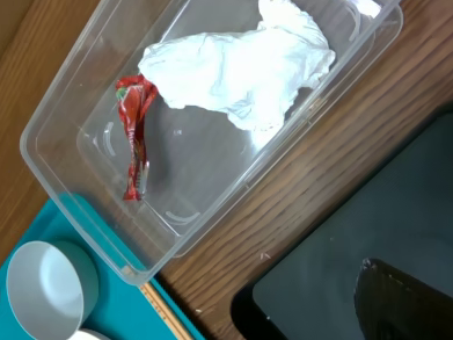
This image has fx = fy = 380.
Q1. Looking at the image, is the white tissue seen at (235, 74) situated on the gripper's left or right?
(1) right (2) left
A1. 1

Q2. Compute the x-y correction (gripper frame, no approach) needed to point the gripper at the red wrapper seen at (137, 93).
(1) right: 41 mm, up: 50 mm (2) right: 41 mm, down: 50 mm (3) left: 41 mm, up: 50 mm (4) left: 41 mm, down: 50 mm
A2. 4

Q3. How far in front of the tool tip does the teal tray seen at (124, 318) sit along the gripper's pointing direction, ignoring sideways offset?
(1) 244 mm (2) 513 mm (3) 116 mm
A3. 1

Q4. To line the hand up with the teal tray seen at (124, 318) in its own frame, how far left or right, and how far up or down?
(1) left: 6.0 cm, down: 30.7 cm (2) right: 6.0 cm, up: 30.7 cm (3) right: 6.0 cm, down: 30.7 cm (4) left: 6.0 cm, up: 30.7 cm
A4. 1

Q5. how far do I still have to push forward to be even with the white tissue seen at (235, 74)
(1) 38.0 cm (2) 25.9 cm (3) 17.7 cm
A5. 2

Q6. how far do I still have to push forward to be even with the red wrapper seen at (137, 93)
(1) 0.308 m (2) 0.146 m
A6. 1

